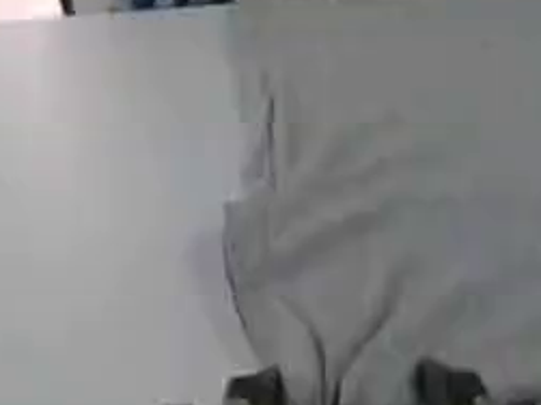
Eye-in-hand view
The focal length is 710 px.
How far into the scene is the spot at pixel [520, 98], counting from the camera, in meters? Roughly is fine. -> About 0.40 meters.
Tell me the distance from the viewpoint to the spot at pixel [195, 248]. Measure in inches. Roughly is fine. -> Somewhere near 12 inches.
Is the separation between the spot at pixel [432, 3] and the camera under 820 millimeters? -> Yes
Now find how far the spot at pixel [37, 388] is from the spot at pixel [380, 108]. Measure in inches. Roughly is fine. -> Roughly 9 inches.
